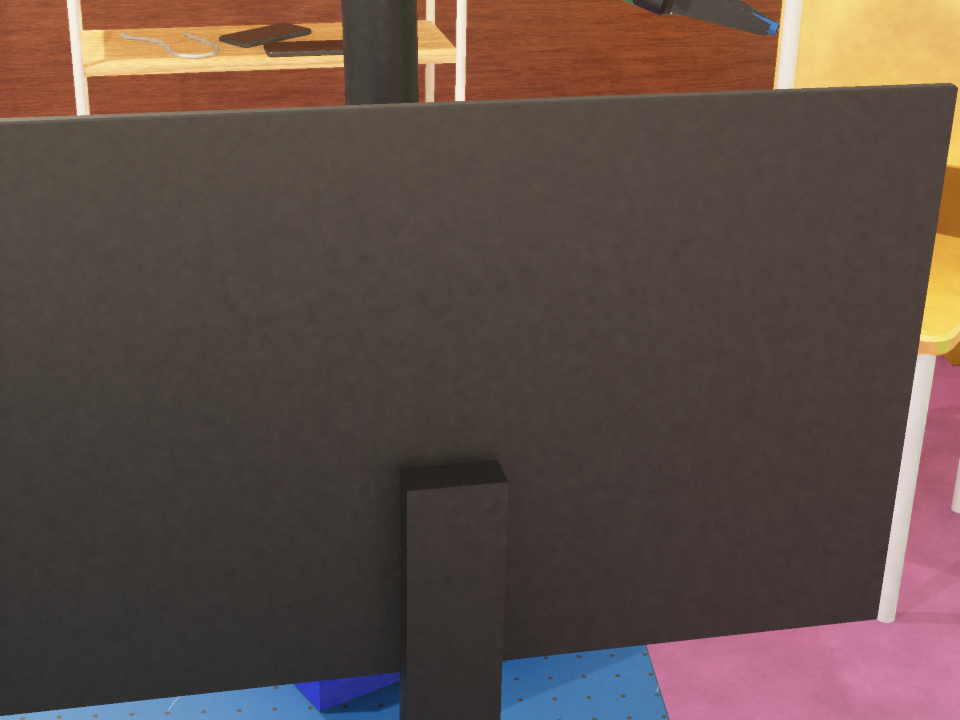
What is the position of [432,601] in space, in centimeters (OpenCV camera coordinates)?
(-2.6, 13.3, 86.5)

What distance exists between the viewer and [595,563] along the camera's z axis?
0.910 m

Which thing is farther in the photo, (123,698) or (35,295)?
(123,698)

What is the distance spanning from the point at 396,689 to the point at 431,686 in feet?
0.829

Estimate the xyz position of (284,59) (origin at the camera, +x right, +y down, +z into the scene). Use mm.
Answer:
(-298, -458, 2396)

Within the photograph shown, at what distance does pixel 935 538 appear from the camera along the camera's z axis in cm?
252.7

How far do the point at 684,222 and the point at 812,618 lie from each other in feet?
0.925

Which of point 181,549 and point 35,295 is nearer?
point 35,295

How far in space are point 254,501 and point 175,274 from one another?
0.452 feet

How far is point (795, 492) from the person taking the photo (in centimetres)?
91.9

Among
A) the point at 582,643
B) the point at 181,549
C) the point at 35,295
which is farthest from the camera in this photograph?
the point at 582,643

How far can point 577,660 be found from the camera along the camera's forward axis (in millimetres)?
1170

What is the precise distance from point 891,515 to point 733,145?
265mm

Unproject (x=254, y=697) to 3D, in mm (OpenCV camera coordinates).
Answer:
(-161, 241, 1122)

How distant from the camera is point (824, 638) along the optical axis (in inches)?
89.27

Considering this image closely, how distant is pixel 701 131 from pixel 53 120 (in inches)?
12.71

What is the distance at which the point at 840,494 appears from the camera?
3.039 feet

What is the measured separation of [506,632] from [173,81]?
3035mm

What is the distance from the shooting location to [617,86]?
13.135 ft

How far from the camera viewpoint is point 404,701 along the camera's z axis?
2.949 feet

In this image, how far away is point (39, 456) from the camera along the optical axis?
0.808 metres

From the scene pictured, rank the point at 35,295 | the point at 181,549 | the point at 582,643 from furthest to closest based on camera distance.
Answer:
the point at 582,643, the point at 181,549, the point at 35,295

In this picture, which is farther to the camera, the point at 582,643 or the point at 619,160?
the point at 582,643
